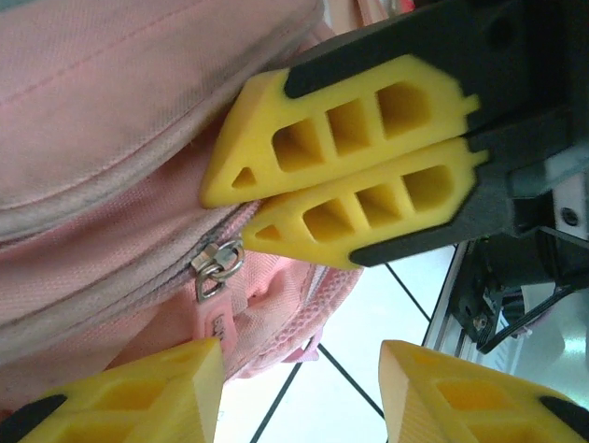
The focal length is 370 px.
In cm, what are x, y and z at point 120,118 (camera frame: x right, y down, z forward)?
(-3.8, -2.3, 8.1)

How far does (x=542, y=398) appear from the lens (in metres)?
0.06

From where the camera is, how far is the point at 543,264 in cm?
35.4

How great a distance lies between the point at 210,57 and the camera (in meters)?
0.10

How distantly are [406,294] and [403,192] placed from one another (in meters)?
0.26

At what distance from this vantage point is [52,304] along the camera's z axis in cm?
6.9

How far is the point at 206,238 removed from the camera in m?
0.09

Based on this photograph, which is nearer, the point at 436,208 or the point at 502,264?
the point at 436,208

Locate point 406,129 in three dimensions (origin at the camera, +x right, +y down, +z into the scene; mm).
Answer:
(24, -20, 80)

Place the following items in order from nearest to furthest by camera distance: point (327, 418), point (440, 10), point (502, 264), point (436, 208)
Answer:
point (440, 10)
point (436, 208)
point (327, 418)
point (502, 264)

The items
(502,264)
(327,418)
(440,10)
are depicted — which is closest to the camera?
(440,10)

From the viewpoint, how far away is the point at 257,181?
0.09 metres

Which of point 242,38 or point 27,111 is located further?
point 242,38

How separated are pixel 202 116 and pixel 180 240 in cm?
3.1

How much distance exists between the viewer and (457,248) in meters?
0.40

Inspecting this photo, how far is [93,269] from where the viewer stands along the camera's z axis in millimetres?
72

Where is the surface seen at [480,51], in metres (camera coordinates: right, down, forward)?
(0.037, -0.033, 0.072)

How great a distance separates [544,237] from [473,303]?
0.09 metres

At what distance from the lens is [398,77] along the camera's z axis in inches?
2.92

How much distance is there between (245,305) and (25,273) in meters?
0.06

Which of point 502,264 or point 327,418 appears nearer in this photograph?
point 327,418

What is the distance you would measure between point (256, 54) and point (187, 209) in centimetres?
4.7

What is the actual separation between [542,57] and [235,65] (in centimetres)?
7.0
